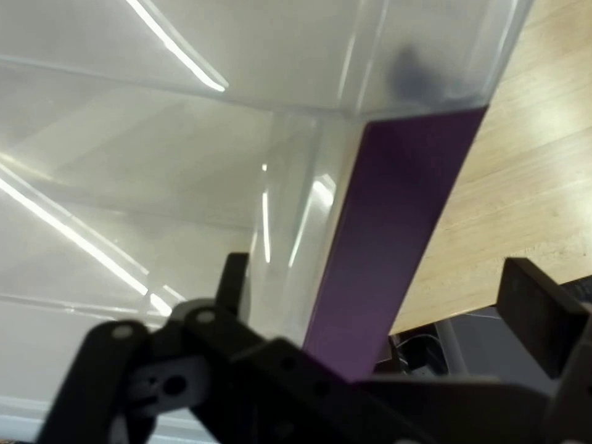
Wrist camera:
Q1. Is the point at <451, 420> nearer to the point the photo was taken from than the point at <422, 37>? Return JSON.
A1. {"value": true}

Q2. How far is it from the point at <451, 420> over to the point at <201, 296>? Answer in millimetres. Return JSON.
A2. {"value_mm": 318}

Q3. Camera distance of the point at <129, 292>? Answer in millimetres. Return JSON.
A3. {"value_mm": 382}

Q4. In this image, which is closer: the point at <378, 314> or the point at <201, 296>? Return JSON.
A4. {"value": "point at <378, 314>"}

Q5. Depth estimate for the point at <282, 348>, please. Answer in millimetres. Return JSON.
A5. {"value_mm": 94}

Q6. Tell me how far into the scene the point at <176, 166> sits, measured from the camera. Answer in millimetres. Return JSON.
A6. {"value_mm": 310}

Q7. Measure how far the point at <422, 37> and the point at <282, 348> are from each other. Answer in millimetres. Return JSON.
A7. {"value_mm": 81}

